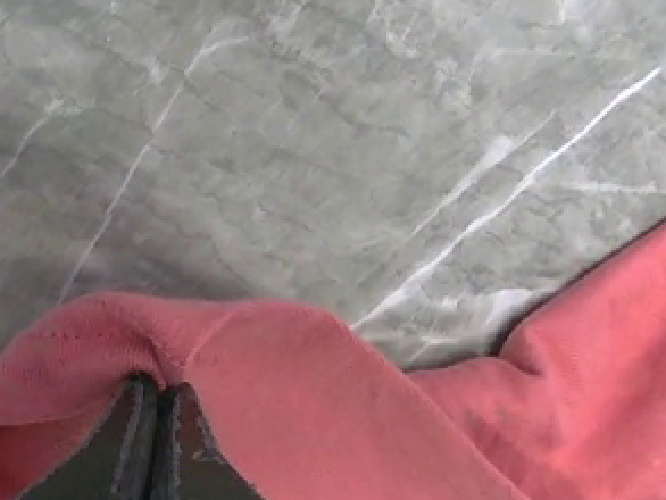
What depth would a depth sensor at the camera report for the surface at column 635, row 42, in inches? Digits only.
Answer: 9.6
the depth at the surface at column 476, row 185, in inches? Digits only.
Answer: 9.1
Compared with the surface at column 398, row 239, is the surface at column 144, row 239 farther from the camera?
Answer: no
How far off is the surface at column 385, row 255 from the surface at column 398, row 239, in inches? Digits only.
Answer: 0.2
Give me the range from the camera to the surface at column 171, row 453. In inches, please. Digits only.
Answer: 4.1
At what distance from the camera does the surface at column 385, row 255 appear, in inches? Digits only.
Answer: 8.8
